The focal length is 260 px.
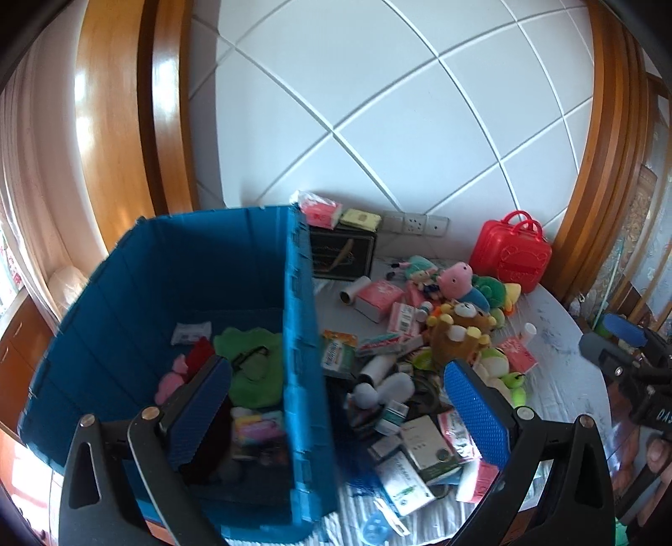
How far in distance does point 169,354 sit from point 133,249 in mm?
276

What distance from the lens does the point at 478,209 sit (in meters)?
0.787

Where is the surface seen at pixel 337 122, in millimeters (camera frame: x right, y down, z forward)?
(10, -463, 625)

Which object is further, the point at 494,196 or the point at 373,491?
the point at 494,196

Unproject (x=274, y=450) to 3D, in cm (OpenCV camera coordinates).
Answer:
(-10.9, 29.9, 39.1)

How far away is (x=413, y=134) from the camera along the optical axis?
2.101ft

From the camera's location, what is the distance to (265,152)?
0.681 meters

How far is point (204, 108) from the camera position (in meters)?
0.564

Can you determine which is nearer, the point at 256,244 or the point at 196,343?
the point at 196,343

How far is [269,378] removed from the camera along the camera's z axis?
0.503 m

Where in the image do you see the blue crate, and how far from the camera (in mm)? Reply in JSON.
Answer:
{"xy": [176, 269], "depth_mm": 586}

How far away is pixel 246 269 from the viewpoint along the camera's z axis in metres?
0.610

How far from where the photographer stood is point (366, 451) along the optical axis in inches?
14.93

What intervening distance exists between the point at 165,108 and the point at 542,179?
126.3 cm

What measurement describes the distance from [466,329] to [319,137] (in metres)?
0.628

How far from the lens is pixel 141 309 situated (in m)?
0.463

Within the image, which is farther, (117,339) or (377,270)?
(377,270)

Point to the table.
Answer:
[563,348]

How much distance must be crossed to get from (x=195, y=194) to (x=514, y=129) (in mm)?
1054
